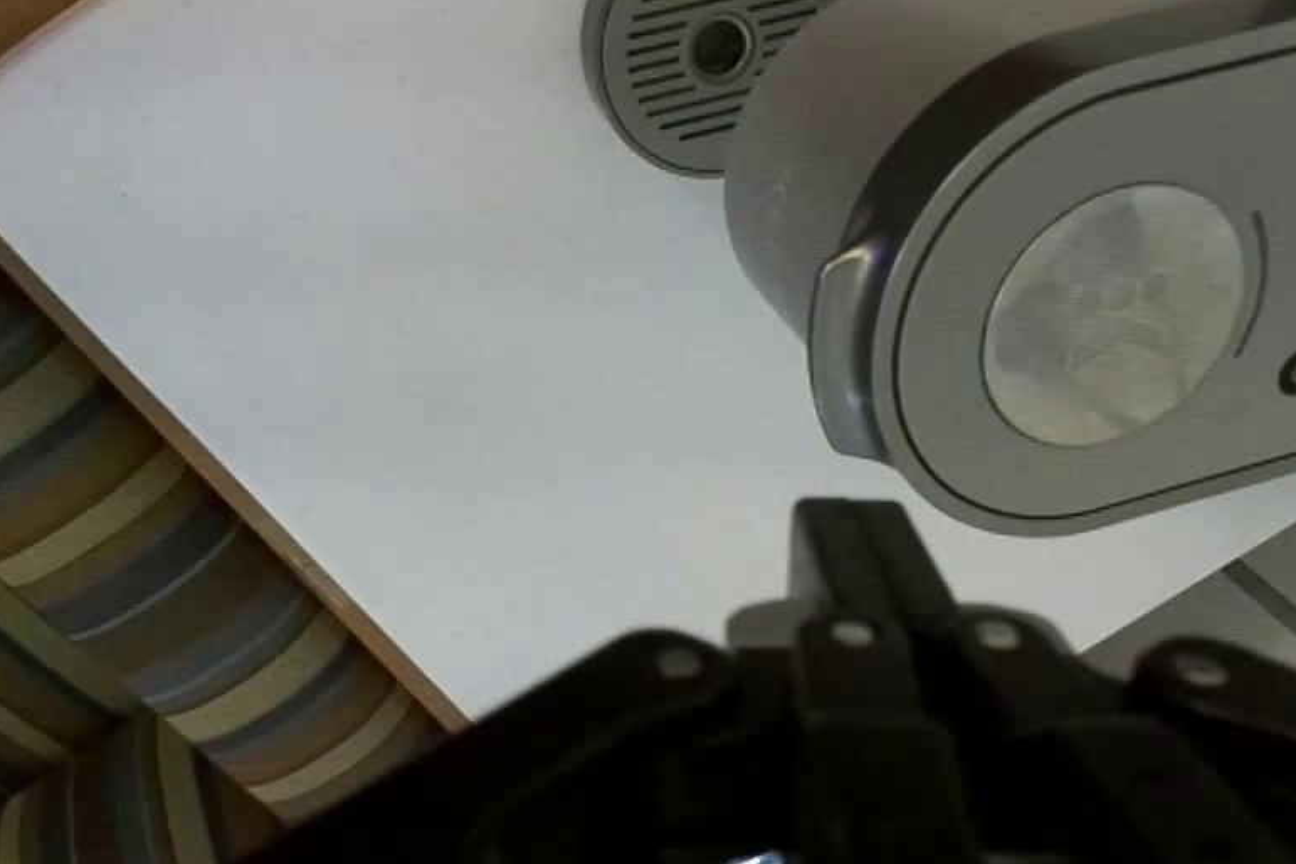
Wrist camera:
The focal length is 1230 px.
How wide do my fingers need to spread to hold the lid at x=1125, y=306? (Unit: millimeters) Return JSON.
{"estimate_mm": 61}
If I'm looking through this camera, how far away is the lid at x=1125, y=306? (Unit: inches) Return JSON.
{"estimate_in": 10}
